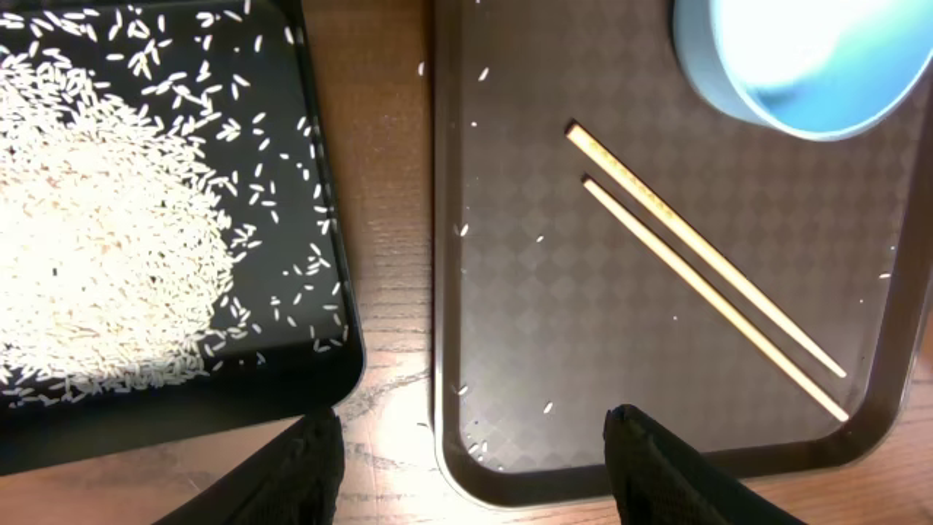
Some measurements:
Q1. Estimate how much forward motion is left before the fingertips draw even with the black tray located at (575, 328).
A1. approximately 15.1 cm

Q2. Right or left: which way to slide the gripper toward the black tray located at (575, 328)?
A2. right

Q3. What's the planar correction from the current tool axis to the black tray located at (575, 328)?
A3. 5.9 cm right, then 7.7 cm down

